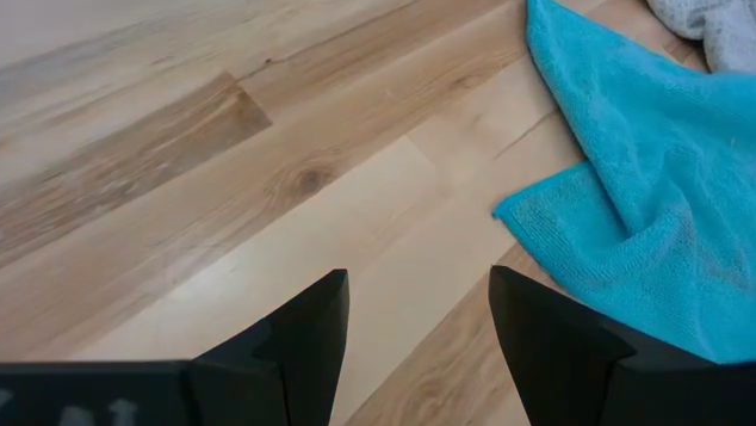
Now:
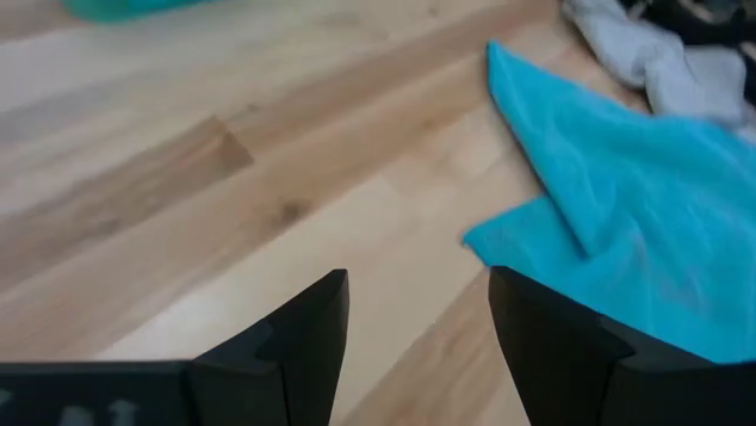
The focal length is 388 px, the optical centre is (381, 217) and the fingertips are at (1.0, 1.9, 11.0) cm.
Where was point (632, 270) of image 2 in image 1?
[676, 247]
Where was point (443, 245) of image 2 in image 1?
[473, 217]
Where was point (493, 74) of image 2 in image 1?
[531, 24]
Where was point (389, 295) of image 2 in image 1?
[414, 272]
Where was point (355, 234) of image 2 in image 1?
[380, 204]
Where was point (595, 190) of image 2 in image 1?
[640, 158]
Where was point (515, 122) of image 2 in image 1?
[554, 80]
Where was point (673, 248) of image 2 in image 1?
[723, 223]
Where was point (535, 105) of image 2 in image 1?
[577, 61]
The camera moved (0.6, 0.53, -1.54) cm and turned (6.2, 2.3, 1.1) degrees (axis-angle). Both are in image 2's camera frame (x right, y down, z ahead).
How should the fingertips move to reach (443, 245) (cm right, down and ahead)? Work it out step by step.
Match in image 1: (473, 217)
Lens distortion: small
With the camera's turn undone = (473, 217) rotated by (-6.2, -2.3, -1.1) degrees = (458, 257)
Shift in x = 458 − 443 = 15 px
Pixels from centre = 458 − 381 = 77 px
Depth = (focal length × move right − pixels from centre × move ahead) ÷ shift = (388 × 0.6 − 77 × (-1.54)) ÷ 15 = (232.8 − (-118.58)) ÷ 15 = 351.38 ÷ 15 = 23.4 cm
Right of the camera = (x − centre x) × depth ÷ focal length = (443 − 381) × 23.4 ÷ 388 = 3.7 cm
Down from the camera = (y − centre y) × depth ÷ focal length = (245 − 217) × 23.4 ÷ 388 = 1.7 cm
Offset = (right, down, depth) − fingertips = (3.7, 1.7, 23.4) − (1.0, 1.9, 11.0) = (2.7, -0.2, 12.4) cm
Would the fingertips close on that exact spot? no
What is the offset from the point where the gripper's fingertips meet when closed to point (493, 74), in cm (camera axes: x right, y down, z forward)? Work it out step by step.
Match in image 1: (531, 24)
Lens distortion: small, but the point shifts too little to triangulate reliably
Depth ≈ 32.4 cm
Right of the camera = (x − centre x) × depth ÷ focal length = (493 − 381) × 32.4 ÷ 388 = 9.4 cm
Down from the camera = (y − centre y) × depth ÷ focal length = (74 − 217) × 32.4 ÷ 388 = -11.9 cm
Offset = (right, down, depth) − fingertips = (9.4, -11.9, 32.4) − (1.0, 1.9, 11.0) = (8.4, -13.8, 21.4) cm
Would the fingertips close on that exact spot? no
